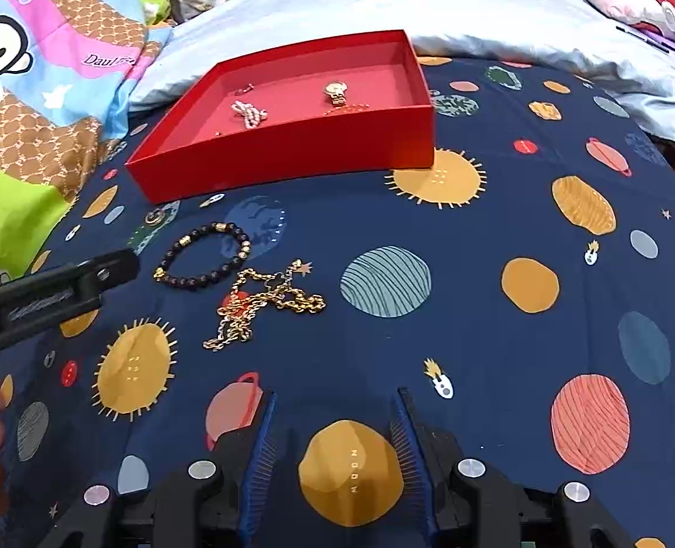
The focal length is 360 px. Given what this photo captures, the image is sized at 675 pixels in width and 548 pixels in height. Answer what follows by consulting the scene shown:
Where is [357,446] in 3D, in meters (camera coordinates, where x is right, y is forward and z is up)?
(0.009, 0.146, -0.075)

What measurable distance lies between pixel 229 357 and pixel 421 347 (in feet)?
0.332

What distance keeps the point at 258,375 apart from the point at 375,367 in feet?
0.196

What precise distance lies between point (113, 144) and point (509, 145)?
519 mm

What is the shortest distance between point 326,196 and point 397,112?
0.077 meters

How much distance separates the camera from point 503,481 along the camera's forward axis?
67 millimetres

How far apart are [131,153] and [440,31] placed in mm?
430

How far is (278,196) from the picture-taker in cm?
25.8

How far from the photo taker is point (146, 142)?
27.8 cm

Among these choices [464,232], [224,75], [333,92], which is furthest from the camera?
[224,75]

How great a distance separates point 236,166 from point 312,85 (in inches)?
7.77

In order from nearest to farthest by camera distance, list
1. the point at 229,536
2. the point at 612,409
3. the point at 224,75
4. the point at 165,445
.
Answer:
the point at 229,536 < the point at 612,409 < the point at 165,445 < the point at 224,75

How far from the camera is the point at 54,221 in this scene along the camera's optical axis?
0.353 metres

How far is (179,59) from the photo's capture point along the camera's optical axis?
0.508 m

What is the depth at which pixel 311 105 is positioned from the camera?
0.350 meters

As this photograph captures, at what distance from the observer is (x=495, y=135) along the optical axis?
0.268 m

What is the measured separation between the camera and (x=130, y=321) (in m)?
0.216

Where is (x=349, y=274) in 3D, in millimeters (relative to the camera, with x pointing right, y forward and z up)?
(7, 205, 0)

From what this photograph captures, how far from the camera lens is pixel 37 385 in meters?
0.198

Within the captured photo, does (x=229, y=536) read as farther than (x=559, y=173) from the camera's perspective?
No

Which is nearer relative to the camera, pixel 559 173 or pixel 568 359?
pixel 568 359

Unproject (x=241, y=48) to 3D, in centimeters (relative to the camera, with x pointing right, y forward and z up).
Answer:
(-14.2, 45.9, 34.8)
